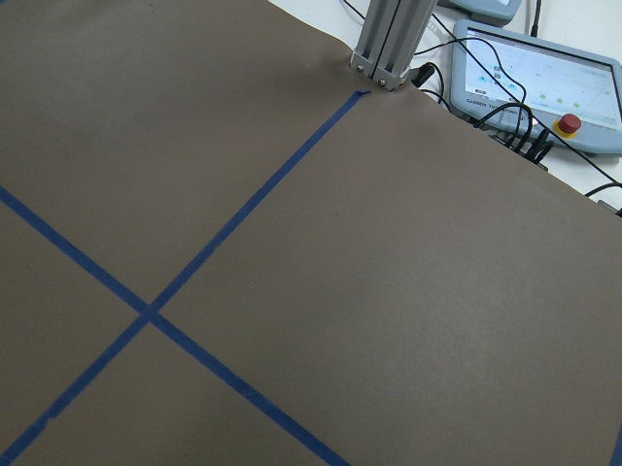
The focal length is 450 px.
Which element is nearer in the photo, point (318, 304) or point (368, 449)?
point (368, 449)

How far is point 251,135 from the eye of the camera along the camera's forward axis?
0.485 metres

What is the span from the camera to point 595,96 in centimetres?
72.7

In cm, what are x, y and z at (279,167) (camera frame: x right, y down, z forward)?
(-3.4, -6.7, 47.0)

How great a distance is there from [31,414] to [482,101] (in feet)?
2.191

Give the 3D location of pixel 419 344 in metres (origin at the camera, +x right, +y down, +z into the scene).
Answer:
(0.096, 0.101, 0.403)

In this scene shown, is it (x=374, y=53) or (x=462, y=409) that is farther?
(x=374, y=53)

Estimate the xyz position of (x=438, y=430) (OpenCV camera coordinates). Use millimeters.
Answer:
(104, 164, 370)

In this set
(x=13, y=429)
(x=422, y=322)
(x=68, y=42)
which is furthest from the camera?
(x=68, y=42)

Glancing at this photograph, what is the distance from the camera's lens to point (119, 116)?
1.539ft

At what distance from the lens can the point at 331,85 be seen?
1.766ft

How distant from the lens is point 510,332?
1.386 ft

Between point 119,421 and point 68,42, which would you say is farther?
point 68,42

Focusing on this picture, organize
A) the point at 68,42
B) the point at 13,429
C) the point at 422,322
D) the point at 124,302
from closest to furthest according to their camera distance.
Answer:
the point at 13,429 → the point at 124,302 → the point at 422,322 → the point at 68,42

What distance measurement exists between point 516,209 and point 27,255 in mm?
483

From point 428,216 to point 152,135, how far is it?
0.980ft

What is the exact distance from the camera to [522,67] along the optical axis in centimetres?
73.4

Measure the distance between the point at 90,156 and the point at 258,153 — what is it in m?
0.164

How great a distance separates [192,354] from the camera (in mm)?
368

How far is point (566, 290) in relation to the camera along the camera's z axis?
454mm

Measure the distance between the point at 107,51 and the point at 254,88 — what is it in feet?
0.559

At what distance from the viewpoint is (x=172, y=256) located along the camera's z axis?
1.329 ft

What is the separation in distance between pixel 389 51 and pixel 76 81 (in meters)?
0.344
